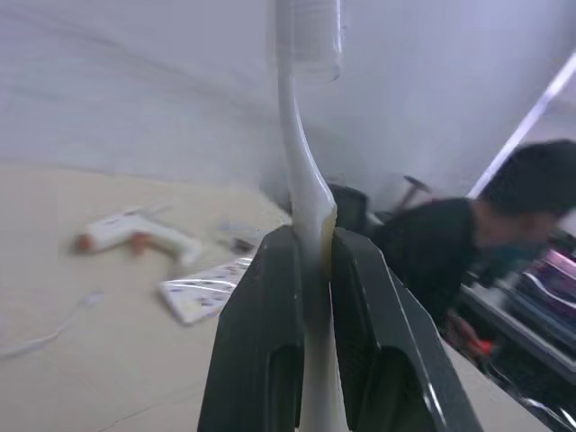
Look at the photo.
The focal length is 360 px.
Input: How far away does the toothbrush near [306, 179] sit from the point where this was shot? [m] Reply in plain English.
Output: 0.091 metres from the camera.
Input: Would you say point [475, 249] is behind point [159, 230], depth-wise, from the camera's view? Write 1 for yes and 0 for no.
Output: 1
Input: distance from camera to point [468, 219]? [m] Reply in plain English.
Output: It's roughly 0.855 metres from the lens.
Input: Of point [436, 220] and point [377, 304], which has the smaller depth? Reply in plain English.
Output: Point [377, 304], it seems.
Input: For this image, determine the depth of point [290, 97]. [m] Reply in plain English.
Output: 0.095 metres from the camera.
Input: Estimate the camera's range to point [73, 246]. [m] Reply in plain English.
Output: Roughly 0.347 metres.
